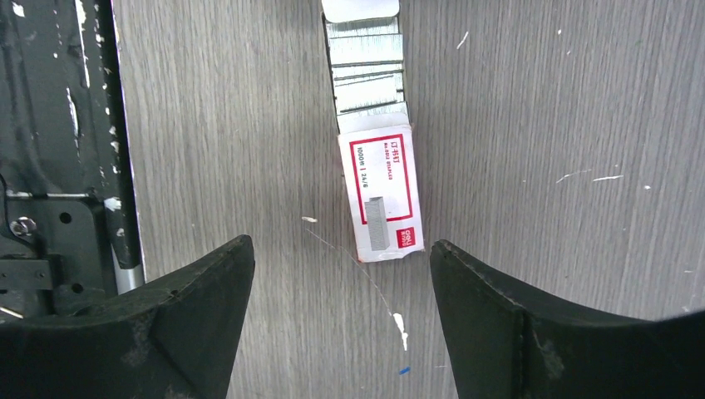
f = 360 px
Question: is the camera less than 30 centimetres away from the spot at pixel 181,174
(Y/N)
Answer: Y

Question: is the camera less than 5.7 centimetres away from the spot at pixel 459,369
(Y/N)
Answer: N

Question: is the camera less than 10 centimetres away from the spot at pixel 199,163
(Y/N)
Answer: N

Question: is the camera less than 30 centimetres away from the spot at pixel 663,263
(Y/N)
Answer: Y

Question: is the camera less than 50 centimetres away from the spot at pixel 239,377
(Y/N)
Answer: Y

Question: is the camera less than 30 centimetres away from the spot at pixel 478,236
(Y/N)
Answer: Y

